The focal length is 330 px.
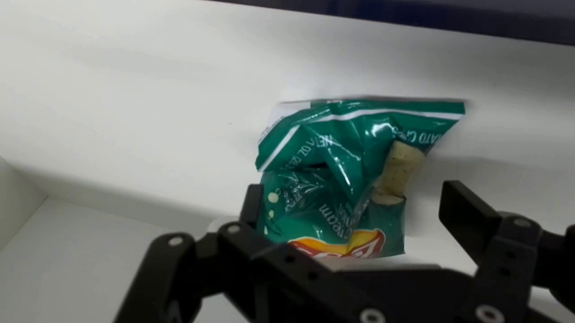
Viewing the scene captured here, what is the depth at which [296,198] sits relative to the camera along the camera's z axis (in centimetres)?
18.5

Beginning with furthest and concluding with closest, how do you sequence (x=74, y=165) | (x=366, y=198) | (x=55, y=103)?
(x=74, y=165), (x=55, y=103), (x=366, y=198)

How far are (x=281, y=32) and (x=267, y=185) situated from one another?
85 mm

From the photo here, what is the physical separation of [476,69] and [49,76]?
0.911ft

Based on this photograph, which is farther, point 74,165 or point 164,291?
point 74,165

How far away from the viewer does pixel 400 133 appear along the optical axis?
0.561ft

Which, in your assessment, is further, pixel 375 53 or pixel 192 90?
pixel 192 90

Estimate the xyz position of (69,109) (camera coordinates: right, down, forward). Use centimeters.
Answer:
(-17.8, -4.3, 26.6)

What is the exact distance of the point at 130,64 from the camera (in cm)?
21.0

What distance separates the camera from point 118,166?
0.315 m

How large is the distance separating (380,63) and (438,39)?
27 millimetres

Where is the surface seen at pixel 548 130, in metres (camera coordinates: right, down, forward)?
(0.129, -0.016, 0.165)

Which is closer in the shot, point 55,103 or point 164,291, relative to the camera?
point 164,291

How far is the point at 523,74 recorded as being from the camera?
5.82 inches

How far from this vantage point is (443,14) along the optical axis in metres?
0.147

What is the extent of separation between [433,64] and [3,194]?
1.510ft

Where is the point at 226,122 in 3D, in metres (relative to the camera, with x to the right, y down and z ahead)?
(-0.044, -0.027, 0.226)

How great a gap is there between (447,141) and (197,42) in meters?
0.151

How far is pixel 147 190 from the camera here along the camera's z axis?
1.109 ft

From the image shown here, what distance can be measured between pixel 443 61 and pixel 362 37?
0.039 metres

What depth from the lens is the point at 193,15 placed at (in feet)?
0.558

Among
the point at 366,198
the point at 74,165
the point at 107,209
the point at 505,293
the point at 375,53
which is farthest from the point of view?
the point at 107,209

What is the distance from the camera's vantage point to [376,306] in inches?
2.85
